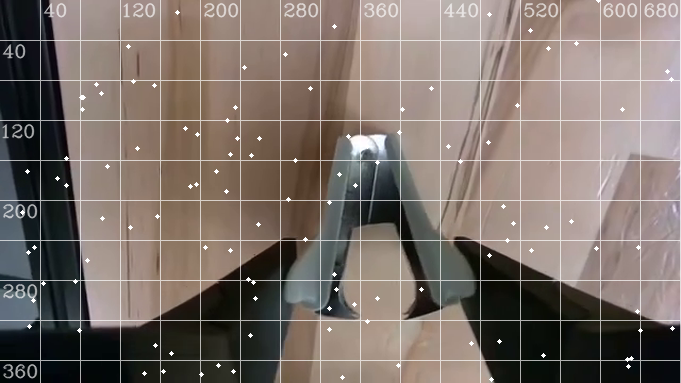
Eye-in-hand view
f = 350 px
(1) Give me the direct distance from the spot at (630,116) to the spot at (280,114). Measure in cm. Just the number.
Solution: 10.5
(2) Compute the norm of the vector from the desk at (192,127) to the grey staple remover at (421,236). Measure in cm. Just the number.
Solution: 8.2
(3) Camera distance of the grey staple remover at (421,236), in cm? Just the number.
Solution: 8.5
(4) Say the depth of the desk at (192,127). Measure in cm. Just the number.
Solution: 11.4
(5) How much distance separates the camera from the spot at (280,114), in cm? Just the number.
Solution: 11.0
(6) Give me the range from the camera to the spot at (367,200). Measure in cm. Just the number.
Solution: 9.6
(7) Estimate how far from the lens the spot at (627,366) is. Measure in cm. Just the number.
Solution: 4.8
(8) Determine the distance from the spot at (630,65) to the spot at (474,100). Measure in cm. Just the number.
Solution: 4.4
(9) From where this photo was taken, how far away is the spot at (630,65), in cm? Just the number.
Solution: 9.7
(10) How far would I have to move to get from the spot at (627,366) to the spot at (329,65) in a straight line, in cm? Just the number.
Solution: 9.6
